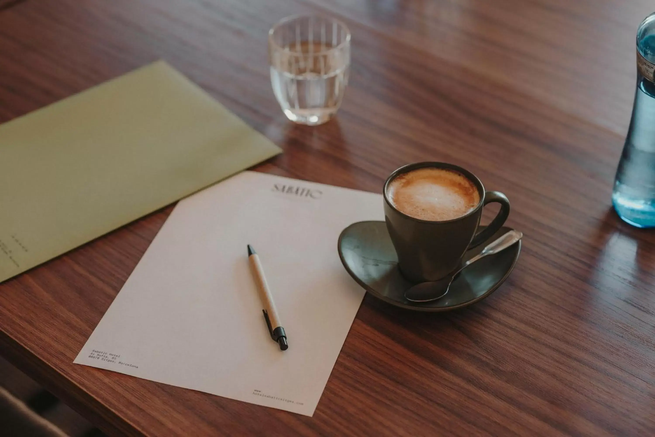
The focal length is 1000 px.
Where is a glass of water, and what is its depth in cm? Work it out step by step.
Location: (309, 66)
Edges: (309, 15), (309, 124)
Span in pixels = 124 - 15 = 109 px
True span ~ 11.3 cm
Depth = focal length * true span / span in pixels = 1000 * 11.3 / 109 = 103.7 cm
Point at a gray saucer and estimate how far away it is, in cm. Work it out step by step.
Location: (392, 285)
Edges: (340, 257), (504, 280)
Span in pixels = sqrt((504 - 340)**2 + (280 - 257)**2) = 166 px
True span ~ 14.4 cm
Depth = focal length * true span / span in pixels = 1000 * 14.4 / 166 = 86.7 cm
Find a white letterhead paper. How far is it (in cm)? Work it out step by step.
Location: (223, 300)
Edges: (79, 363), (380, 206)
Span in pixels = sqrt((380 - 79)**2 + (363 - 206)**2) = 339 px
True span ~ 29.6 cm
Depth = focal length * true span / span in pixels = 1000 * 29.6 / 339 = 87.3 cm
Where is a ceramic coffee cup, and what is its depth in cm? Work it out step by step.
Location: (438, 236)
Edges: (397, 253), (502, 194)
Span in pixels = sqrt((502 - 397)**2 + (253 - 194)**2) = 120 px
True span ~ 10.0 cm
Depth = focal length * true span / span in pixels = 1000 * 10.0 / 120 = 83.3 cm
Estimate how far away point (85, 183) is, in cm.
98.0
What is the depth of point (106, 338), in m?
0.840
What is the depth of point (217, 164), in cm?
100.4
